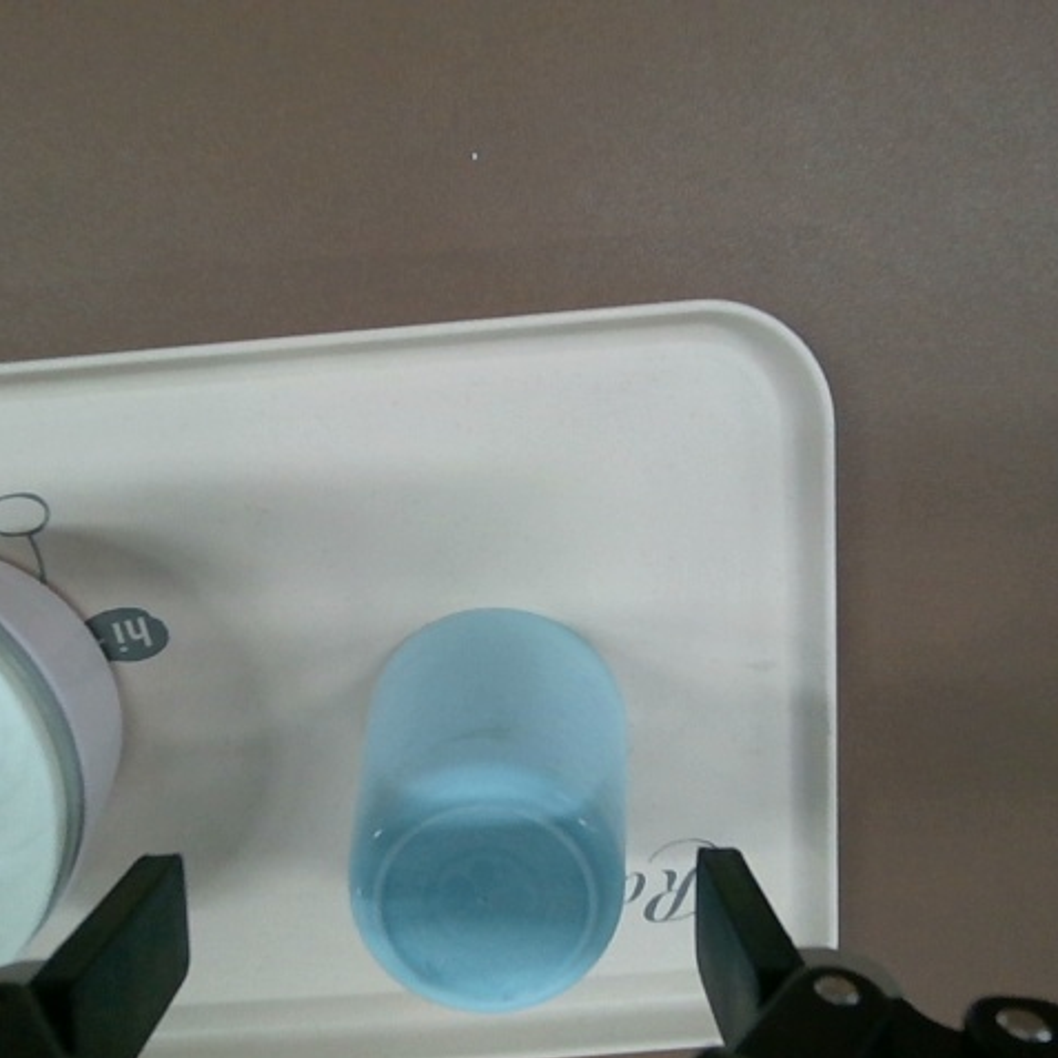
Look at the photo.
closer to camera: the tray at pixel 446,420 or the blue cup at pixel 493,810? The blue cup.
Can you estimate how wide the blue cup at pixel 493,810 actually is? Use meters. Around 0.055m.
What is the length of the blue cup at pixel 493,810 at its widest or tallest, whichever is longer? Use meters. Around 0.102m.
